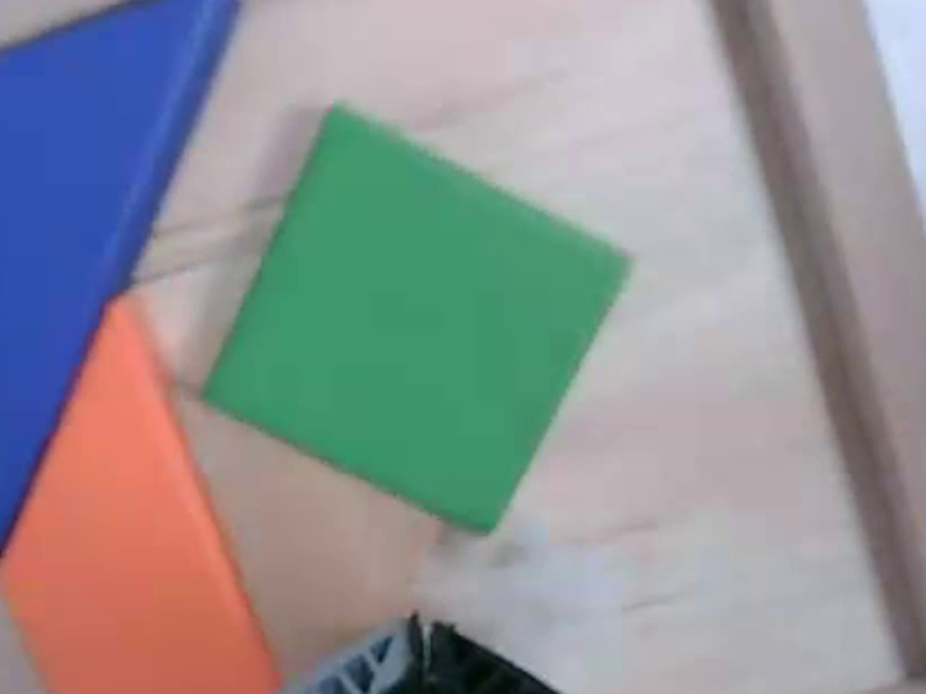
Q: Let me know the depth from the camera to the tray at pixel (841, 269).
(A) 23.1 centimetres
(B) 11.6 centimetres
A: B
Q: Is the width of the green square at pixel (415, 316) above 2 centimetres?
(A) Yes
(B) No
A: A
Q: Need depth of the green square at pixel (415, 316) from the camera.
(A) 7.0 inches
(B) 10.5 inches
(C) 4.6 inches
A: C
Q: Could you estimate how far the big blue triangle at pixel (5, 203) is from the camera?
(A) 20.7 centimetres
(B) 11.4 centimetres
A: B
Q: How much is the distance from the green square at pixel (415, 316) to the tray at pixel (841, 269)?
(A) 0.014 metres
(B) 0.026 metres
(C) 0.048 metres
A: C
